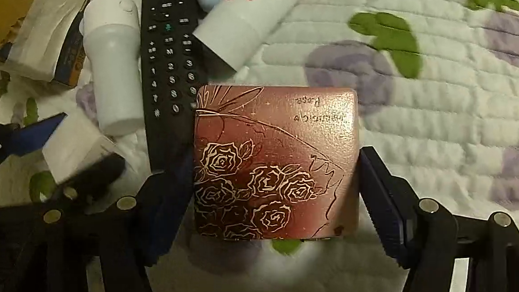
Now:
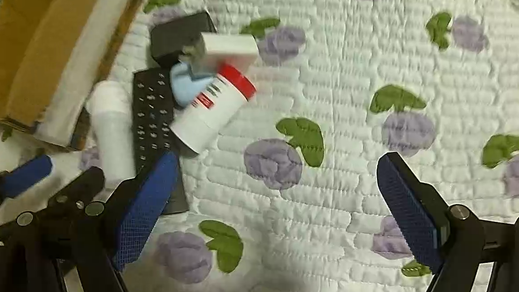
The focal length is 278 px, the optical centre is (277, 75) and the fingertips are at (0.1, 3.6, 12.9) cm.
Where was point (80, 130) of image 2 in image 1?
[72, 59]
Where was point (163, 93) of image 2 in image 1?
out of view
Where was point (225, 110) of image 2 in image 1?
[273, 4]
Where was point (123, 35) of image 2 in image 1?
out of view
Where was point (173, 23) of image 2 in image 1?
out of view
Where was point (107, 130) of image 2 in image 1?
[105, 50]
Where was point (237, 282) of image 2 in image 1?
[305, 270]
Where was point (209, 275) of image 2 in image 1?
[260, 262]
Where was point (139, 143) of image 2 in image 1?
[150, 65]
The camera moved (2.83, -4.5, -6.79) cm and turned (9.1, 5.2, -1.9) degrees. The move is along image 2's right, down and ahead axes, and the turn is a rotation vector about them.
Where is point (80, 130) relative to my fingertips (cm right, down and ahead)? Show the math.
In image 1: (72, 59)
Lens distortion: too large to triangulate
Estimated depth: about 23.0 cm
Right of the camera: about -20.3 cm
Down from the camera: about 5.7 cm
Offset = (right, down, depth) - fingertips = (-20.3, 5.7, 23.0) - (0.1, 3.6, 12.9) = (-20.4, 2.1, 10.1) cm
Between the fingers? no
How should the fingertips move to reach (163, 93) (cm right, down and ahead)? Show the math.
In image 1: out of view, so can't triangulate
Estimated depth: about 25.3 cm
Right of the camera: about -11.0 cm
Down from the camera: about 1.7 cm
Offset = (right, down, depth) - fingertips = (-11.0, 1.7, 25.3) - (0.1, 3.6, 12.9) = (-11.1, -1.9, 12.4) cm
Between the fingers? no
